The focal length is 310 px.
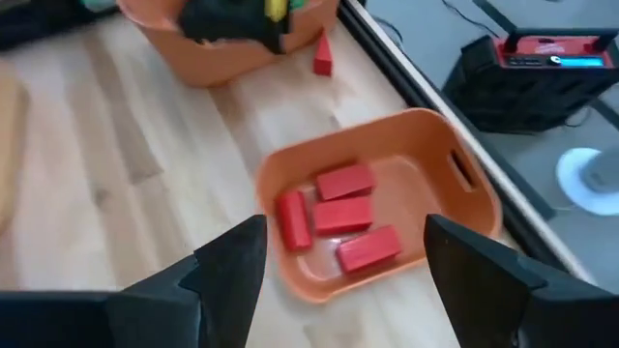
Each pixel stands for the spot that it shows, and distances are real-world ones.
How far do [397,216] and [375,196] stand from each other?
3.3 cm

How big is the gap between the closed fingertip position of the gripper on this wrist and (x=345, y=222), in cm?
21.8

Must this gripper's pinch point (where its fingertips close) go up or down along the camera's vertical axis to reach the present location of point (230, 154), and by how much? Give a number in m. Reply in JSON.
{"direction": "up", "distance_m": 0.046}

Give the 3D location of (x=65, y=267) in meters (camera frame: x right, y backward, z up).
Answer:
(-0.269, -0.335, -0.099)

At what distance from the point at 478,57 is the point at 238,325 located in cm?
123.4

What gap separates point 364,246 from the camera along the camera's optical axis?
1.031 ft

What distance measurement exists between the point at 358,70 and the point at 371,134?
14.6 centimetres

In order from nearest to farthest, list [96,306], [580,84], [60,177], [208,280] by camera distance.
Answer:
[96,306], [208,280], [60,177], [580,84]

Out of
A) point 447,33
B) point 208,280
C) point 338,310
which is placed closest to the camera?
point 208,280

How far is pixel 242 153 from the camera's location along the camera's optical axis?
1.278ft

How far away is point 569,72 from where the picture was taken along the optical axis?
1036mm

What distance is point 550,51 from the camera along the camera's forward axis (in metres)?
1.051

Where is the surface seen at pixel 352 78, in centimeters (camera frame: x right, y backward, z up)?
(5.4, -43.6, 13.5)

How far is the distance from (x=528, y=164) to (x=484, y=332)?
1.525 metres

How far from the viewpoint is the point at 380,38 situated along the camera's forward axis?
44.8 centimetres

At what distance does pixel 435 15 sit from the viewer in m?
1.684

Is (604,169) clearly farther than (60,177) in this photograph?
Yes

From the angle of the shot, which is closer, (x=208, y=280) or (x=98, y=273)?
(x=208, y=280)

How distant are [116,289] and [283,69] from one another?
33.8 cm

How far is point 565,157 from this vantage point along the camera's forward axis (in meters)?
1.304

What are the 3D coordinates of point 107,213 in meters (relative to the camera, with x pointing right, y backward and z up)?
(-0.238, -0.359, -0.043)

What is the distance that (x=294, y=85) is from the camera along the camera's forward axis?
0.431 metres

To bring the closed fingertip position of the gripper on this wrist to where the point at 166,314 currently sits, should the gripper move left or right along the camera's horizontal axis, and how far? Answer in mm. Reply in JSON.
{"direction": "left", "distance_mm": 33}

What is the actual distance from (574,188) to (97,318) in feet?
5.318

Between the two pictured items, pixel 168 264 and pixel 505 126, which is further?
pixel 505 126

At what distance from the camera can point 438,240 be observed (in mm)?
93

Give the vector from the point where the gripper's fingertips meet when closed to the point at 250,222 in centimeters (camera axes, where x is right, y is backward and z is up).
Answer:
(-3.0, 1.3, 0.4)
